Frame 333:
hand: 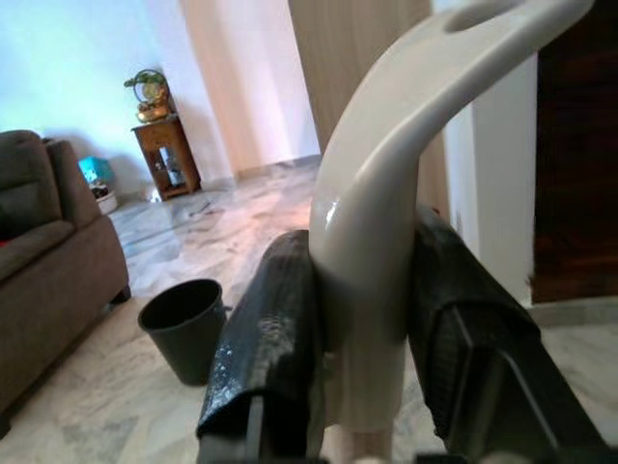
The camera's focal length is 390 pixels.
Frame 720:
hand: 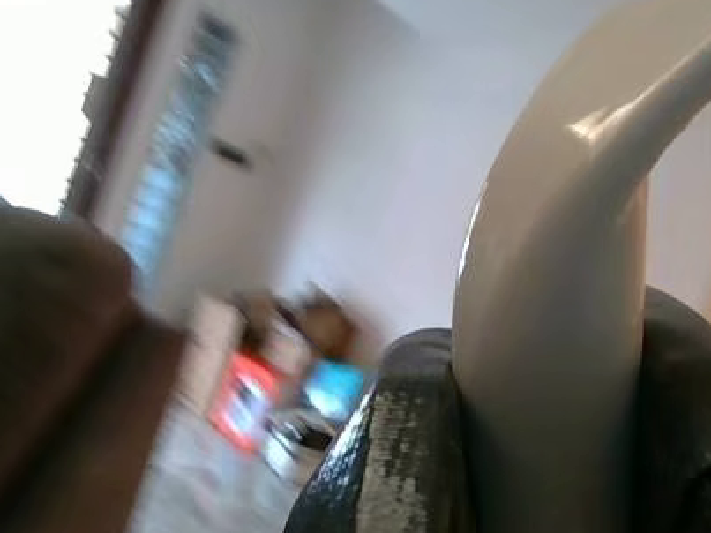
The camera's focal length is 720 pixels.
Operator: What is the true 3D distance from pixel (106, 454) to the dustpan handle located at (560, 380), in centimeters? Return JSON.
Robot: {"value_cm": 91.5}
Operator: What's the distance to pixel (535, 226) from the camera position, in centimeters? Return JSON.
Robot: {"value_cm": 6.6}
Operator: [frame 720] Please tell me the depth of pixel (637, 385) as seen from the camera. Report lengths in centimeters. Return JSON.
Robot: {"value_cm": 7.2}
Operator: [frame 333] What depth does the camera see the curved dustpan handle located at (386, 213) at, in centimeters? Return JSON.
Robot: {"value_cm": 6.4}
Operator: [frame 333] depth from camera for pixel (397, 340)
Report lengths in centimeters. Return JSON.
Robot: {"value_cm": 8.2}
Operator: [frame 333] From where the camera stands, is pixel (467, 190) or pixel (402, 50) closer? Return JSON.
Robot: {"value": "pixel (402, 50)"}
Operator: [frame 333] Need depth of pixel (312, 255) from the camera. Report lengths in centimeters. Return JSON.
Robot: {"value_cm": 7.3}
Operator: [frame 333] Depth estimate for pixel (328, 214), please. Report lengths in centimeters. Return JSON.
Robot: {"value_cm": 6.8}
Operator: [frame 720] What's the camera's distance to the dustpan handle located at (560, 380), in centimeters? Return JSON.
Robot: {"value_cm": 6.9}
